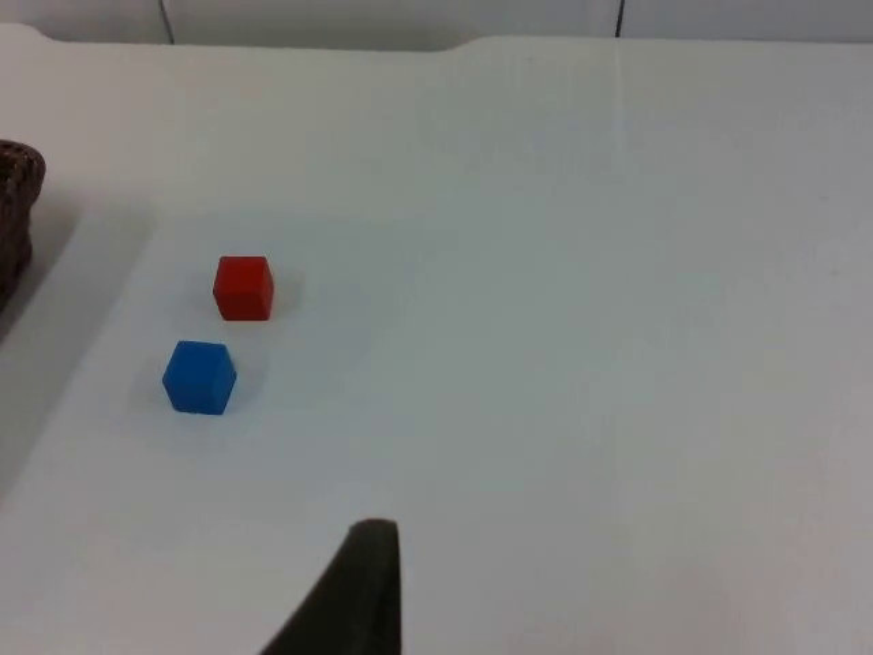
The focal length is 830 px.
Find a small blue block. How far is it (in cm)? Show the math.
Position in the image: (201, 374)
Opposite edges: (196, 412), (202, 342)
Size in the image = sqrt((202 - 196)**2 + (412 - 342)**2) = 70 px
Actual size ~ 4.0 cm
Depth = focal length * actual size / size in the image = 830 * 4.0 / 70 = 47.4 cm
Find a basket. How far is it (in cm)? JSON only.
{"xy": [22, 164], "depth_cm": 51.4}
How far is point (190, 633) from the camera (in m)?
0.396
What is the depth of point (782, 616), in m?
0.395
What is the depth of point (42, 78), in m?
0.702
